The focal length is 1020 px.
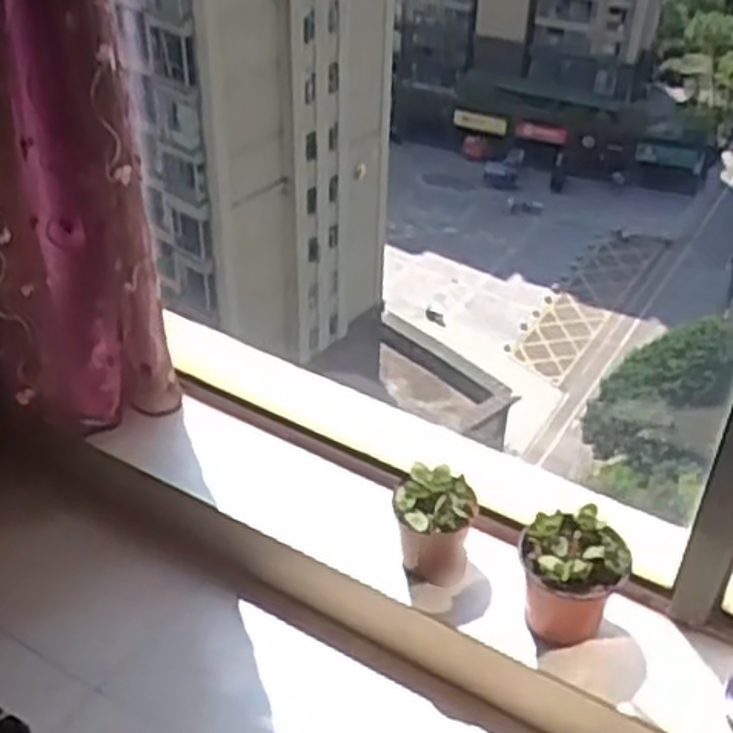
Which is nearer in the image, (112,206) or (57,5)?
(57,5)

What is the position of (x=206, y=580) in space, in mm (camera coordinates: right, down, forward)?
(-240, 322, 1534)

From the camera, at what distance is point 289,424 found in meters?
1.62

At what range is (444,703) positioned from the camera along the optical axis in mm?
1393

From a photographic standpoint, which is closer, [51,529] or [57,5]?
[57,5]

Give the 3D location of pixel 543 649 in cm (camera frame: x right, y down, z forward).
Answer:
(23.2, 37.2, 132.5)

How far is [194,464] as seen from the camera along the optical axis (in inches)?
61.66

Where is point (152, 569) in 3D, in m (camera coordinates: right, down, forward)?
(-0.327, 0.311, 1.565)

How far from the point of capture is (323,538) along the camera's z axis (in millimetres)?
1490

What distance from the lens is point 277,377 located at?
1.79 m

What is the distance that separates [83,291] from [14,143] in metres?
0.23

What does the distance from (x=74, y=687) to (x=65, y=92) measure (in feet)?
2.60

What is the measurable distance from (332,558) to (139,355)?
44.1 cm

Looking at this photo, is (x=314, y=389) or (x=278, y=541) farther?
(x=314, y=389)

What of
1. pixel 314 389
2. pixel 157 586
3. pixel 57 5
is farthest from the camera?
pixel 314 389

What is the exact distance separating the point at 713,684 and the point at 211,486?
760 millimetres

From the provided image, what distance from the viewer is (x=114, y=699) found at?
4.489 ft

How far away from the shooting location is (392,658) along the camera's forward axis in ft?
4.77

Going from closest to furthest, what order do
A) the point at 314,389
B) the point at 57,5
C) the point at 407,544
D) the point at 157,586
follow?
the point at 57,5 < the point at 407,544 < the point at 157,586 < the point at 314,389

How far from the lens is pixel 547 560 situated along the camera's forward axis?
1287mm

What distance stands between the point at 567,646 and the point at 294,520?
0.43 metres

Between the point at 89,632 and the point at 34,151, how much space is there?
0.68m

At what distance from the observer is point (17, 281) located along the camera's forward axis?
1432mm
